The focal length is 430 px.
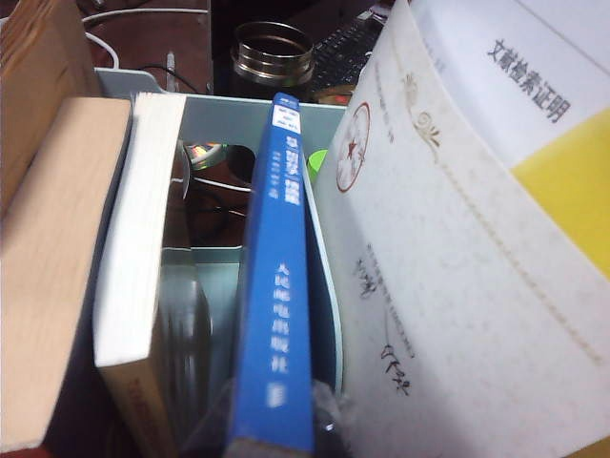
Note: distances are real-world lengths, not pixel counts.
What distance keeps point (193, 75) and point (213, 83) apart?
24.9 cm

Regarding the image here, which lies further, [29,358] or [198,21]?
[198,21]

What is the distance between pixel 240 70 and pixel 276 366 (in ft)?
1.188

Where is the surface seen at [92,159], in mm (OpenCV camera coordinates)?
(-75, -24, 149)

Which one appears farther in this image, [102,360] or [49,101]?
[49,101]

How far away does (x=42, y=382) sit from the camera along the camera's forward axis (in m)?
0.094

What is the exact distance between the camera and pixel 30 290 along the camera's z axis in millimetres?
111

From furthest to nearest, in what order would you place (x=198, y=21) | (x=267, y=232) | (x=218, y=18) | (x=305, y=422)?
(x=198, y=21), (x=218, y=18), (x=267, y=232), (x=305, y=422)

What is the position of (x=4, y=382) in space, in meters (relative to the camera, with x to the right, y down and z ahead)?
(-0.066, 0.032, 0.092)

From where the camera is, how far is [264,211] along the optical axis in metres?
0.136

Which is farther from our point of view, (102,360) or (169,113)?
(169,113)

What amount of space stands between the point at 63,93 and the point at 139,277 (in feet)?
0.309

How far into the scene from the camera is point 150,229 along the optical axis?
0.140 metres

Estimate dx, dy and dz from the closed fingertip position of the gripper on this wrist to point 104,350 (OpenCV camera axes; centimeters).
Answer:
(-4.3, -0.8, 1.5)

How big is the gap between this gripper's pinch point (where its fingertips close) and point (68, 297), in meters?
0.060

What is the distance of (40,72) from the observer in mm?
153

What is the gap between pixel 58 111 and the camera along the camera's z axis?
16.6 centimetres

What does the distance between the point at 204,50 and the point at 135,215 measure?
2.143 ft

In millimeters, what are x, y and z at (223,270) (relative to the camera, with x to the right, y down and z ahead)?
(-88, 40, 426)

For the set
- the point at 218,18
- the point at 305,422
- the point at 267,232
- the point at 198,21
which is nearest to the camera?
the point at 305,422

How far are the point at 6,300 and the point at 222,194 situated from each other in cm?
39.7

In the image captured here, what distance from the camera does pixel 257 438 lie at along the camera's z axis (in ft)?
0.254

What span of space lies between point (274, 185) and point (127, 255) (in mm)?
53

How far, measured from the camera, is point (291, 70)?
41.2 cm

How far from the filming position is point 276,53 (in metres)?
0.440
